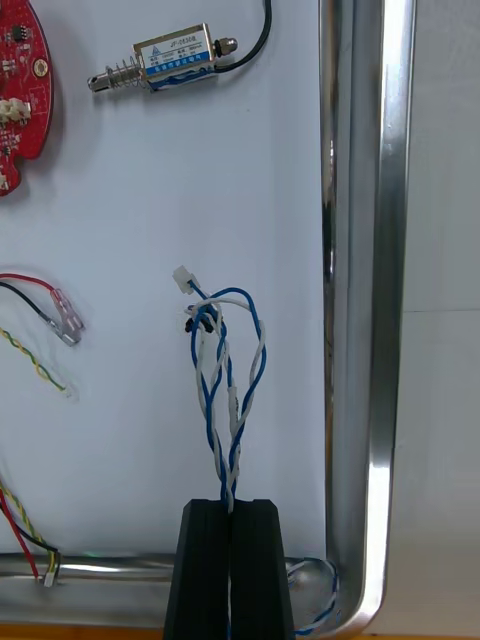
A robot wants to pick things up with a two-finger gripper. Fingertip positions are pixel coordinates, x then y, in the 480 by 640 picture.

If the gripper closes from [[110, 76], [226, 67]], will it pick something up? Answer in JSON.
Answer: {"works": false, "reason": "too_narrow"}

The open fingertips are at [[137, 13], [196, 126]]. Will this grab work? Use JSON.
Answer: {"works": true}

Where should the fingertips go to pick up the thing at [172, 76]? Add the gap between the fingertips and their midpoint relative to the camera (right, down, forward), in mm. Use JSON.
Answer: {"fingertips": [[157, 18], [176, 115]], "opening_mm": 37, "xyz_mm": [-26, -103, 160]}

